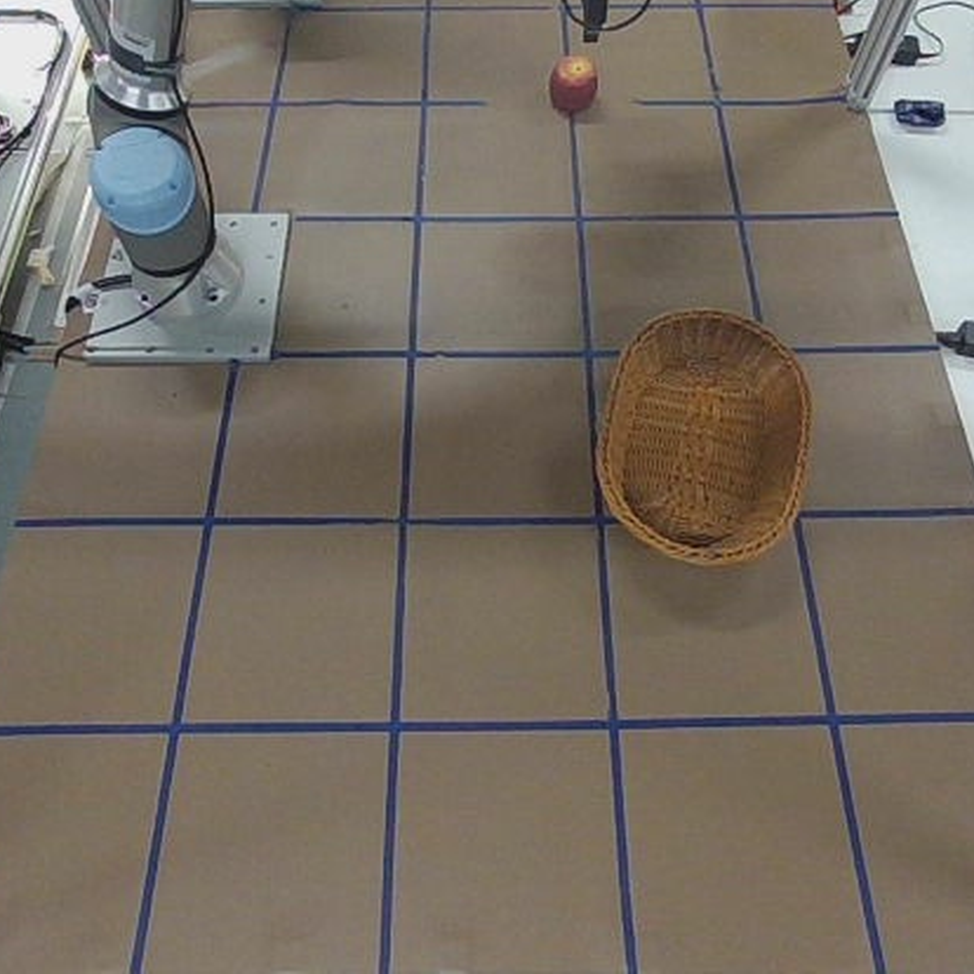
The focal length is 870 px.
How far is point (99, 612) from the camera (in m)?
1.007
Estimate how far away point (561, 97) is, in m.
1.383
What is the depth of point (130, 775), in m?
0.924
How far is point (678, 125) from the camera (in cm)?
139.2
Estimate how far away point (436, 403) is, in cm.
114.4
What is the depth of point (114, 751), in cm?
93.3
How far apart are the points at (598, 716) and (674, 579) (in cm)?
18.2
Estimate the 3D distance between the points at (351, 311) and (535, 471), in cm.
35.3
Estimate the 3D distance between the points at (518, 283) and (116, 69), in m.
0.577
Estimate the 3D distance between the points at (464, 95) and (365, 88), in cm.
16.5
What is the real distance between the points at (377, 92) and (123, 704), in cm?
99.3
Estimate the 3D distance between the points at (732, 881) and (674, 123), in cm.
106.5
